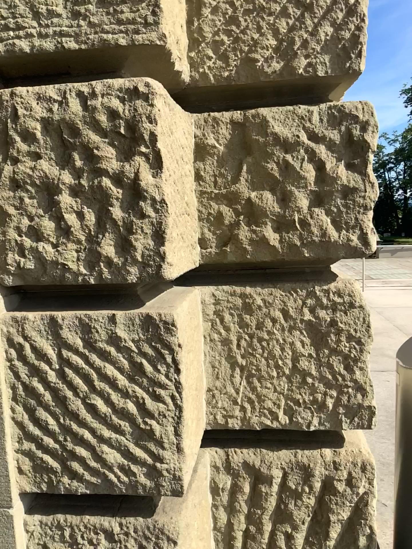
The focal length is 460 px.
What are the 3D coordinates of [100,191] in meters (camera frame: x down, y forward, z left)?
(-0.17, 1.01, 0.23)

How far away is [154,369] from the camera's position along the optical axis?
1.04 metres

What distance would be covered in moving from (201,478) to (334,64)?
4.15 ft

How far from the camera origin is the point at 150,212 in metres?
1.00

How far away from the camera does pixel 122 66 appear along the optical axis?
1057 mm

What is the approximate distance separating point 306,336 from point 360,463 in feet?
1.42

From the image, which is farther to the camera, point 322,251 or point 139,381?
point 322,251

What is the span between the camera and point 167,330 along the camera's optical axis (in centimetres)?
103

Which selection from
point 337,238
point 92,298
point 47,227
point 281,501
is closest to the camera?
point 47,227

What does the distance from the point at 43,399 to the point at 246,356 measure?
1.95 ft

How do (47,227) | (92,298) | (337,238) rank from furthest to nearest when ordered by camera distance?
(337,238), (92,298), (47,227)

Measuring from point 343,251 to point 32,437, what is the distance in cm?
95

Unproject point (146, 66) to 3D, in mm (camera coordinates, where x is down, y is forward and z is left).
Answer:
(-475, 1077, 139)

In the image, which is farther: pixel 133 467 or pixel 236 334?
pixel 236 334

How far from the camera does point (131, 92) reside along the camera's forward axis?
3.23 feet

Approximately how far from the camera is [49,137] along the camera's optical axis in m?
1.01

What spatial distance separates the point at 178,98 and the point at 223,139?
0.17 m

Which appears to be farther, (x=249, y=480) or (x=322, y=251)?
(x=249, y=480)

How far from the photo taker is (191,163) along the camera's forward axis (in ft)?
3.82

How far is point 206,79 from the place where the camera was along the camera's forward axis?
1.30m

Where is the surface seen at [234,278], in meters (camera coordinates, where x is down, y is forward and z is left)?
(0.03, 1.41, -0.09)

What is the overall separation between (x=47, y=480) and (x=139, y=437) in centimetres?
26

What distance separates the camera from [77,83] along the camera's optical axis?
101 cm
